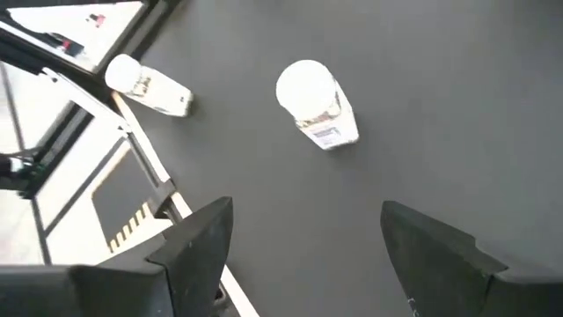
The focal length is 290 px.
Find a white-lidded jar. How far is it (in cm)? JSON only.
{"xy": [137, 80], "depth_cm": 35.6}
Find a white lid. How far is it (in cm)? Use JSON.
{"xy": [305, 89], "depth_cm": 22.5}
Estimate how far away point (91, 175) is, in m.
1.901
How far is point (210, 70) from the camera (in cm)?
43.3
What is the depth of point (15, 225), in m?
2.217
